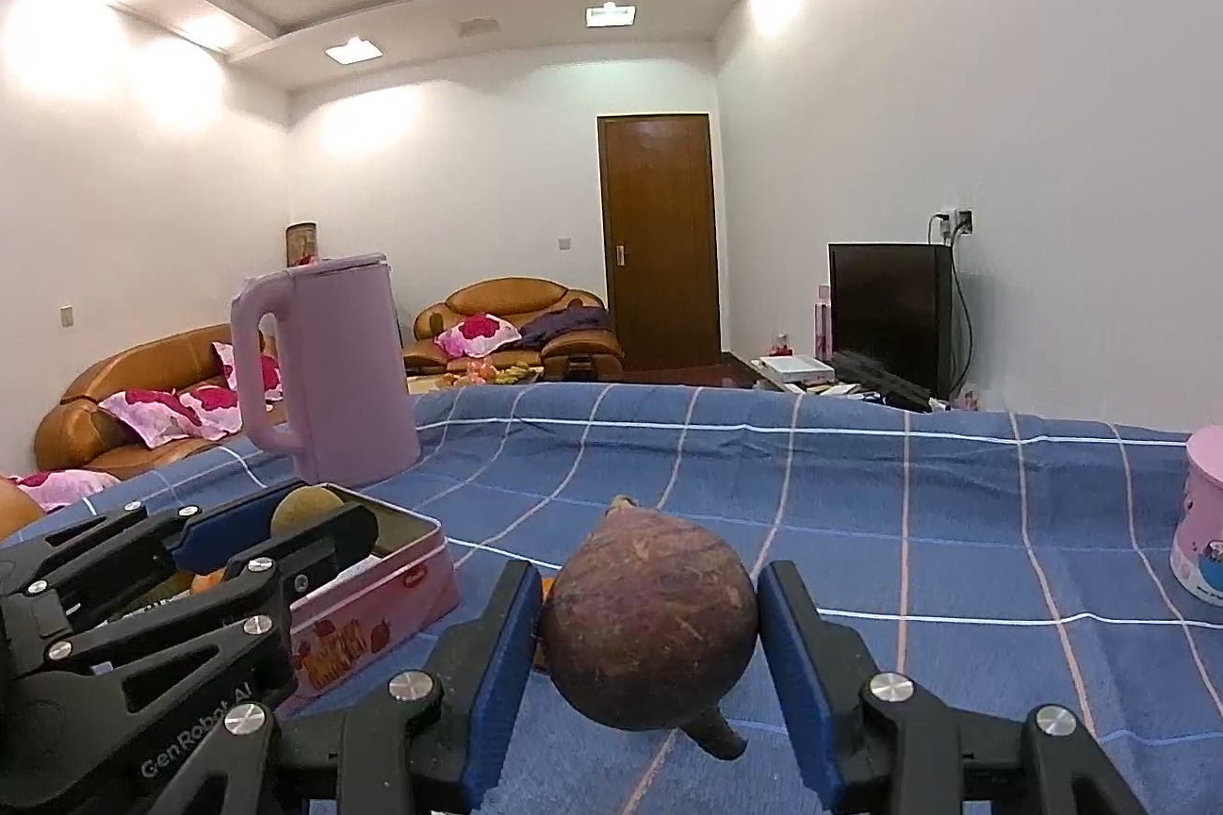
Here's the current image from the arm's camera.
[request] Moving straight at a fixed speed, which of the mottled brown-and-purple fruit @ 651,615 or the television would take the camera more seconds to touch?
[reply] the television
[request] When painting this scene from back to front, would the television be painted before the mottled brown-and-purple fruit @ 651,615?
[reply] yes
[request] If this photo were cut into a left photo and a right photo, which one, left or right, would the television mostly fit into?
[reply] right
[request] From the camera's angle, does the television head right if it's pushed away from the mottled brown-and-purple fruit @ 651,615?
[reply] yes
